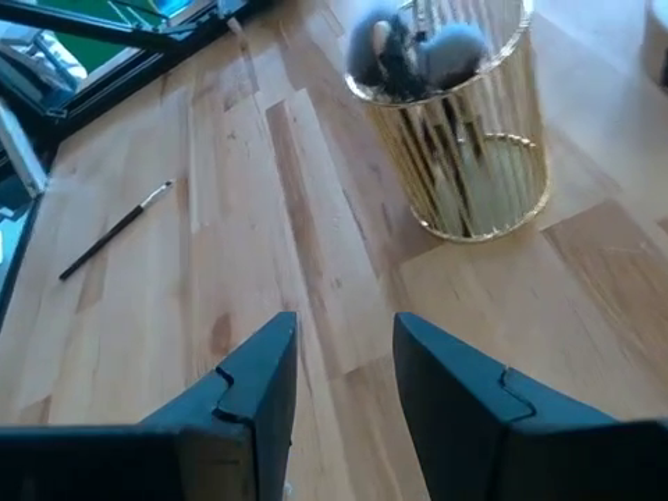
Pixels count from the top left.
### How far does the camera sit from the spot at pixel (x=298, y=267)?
30.0 cm

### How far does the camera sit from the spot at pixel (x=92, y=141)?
57.5 cm

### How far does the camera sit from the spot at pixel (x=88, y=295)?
38.8 cm

